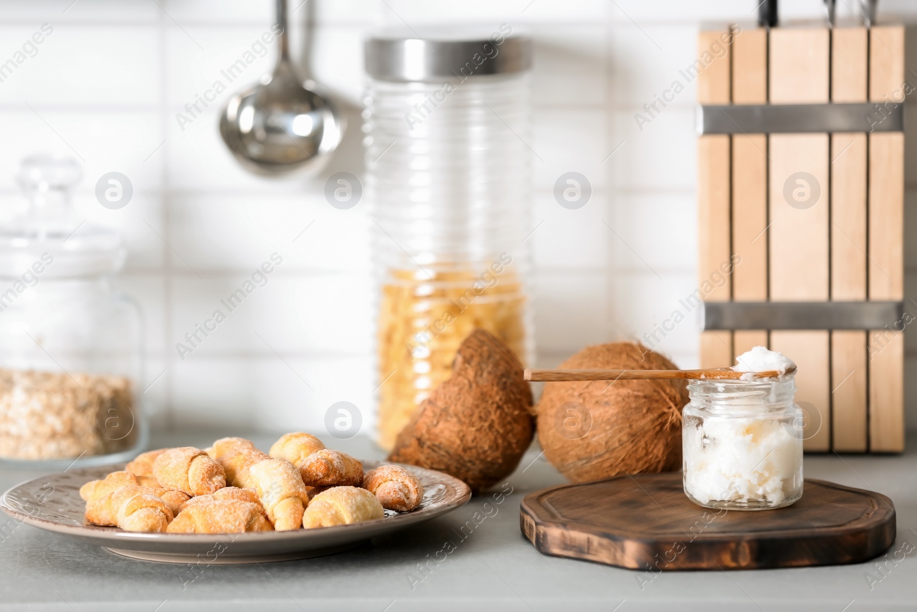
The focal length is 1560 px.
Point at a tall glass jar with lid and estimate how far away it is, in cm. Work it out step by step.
Pixel: (444, 203)
Endpoints: (389, 446), (455, 27)
Size in pixels = sqrt((455 - 389)^2 + (446 - 27)^2) = 424 px
Actual size ≈ 26.6 cm
Distance from the camera = focal length * actual size / size in pixels = 1560 * 26.6 / 424 = 97.9 cm
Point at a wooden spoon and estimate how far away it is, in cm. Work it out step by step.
Pixel: (644, 373)
Endpoints: (525, 375), (794, 371)
Size in pixels = sqrt((794 - 525)^2 + (375 - 371)^2) = 269 px
Actual size ≈ 13.9 cm
Distance from the camera = focal length * actual size / size in pixels = 1560 * 13.9 / 269 = 80.6 cm
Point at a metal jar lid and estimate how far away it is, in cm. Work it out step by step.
Pixel: (447, 53)
Endpoints: (366, 55), (531, 50)
Size in pixels = sqrt((531 - 366)^2 + (55 - 50)^2) = 165 px
Actual size ≈ 9.9 cm
Distance from the camera = focal length * actual size / size in pixels = 1560 * 9.9 / 165 = 93.6 cm
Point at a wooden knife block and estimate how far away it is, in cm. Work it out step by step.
Pixel: (808, 231)
Endpoints: (786, 29), (841, 448)
Size in pixels = sqrt((841 - 786)^2 + (448 - 29)^2) = 423 px
Actual size ≈ 25.5 cm
Distance from the camera = focal length * actual size / size in pixels = 1560 * 25.5 / 423 = 94.0 cm
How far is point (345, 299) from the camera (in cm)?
103.9
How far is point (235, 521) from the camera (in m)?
0.748
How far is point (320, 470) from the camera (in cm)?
78.8
